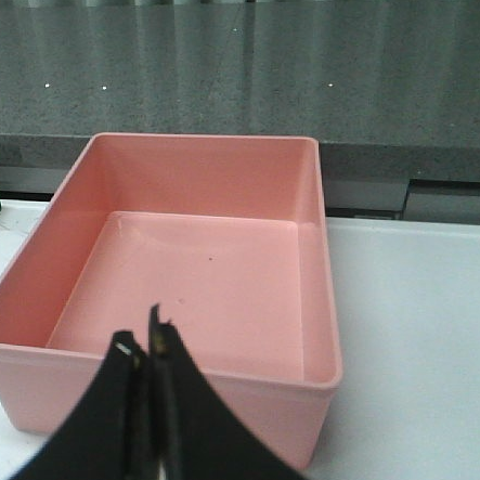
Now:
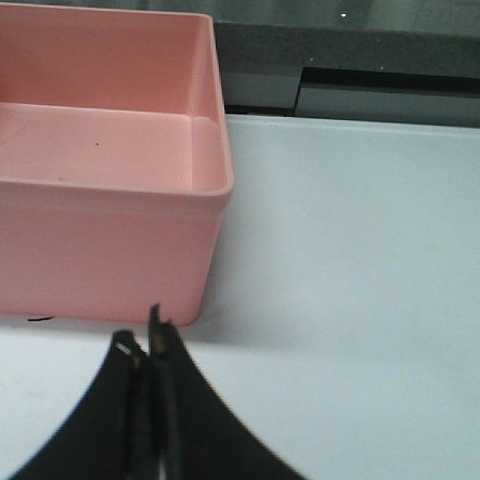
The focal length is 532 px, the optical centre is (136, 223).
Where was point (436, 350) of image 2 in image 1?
out of view
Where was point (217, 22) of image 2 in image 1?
[322, 142]
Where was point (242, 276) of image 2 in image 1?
[350, 416]
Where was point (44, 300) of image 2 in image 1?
hidden
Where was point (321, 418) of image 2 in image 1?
out of view
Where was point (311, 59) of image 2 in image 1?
[419, 172]
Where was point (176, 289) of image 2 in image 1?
[289, 446]
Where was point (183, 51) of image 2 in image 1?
[290, 169]
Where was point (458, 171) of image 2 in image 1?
out of view
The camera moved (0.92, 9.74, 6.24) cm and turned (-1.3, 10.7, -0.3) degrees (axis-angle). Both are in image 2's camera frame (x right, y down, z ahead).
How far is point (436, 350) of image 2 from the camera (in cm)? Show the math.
In image 1: out of view, so can't triangulate
Depth by eye: about 31.2 cm
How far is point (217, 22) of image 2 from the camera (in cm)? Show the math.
In image 1: (322, 142)
Lens distortion: small
Without the rotation = (322, 142) rotated by (1.3, -10.7, 0.3) degrees = (217, 134)
Disparity in y = 134 - 22 = 112 px
Pixels from centre = 134 - 223 = -89 px
Depth = (focal length * move down - pixels from centre * move ahead) / disparity = (532 * 9.74 - (-89) * 6.24) / 112 = (5181.68 - (-555.36)) / 112 = 5737.04 / 112 = 51.2 cm
